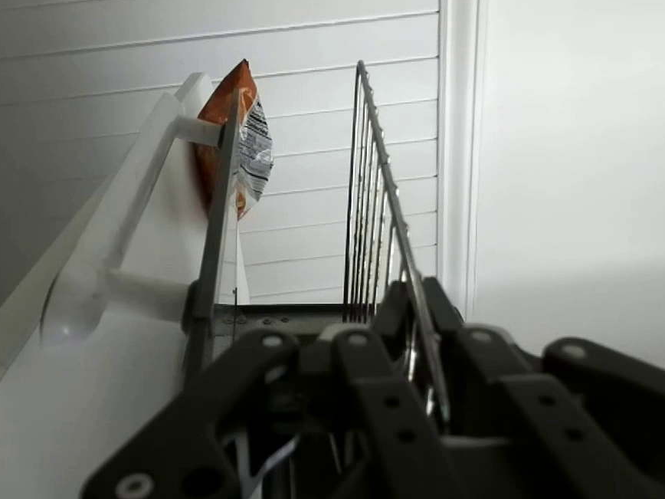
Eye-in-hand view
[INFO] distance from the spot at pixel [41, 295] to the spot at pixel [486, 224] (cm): 115.4
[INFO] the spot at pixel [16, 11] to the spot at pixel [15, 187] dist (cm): 35.3
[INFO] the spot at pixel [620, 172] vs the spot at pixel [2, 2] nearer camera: spot at pixel [2, 2]
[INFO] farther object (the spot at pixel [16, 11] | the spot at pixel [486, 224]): spot at pixel [486, 224]
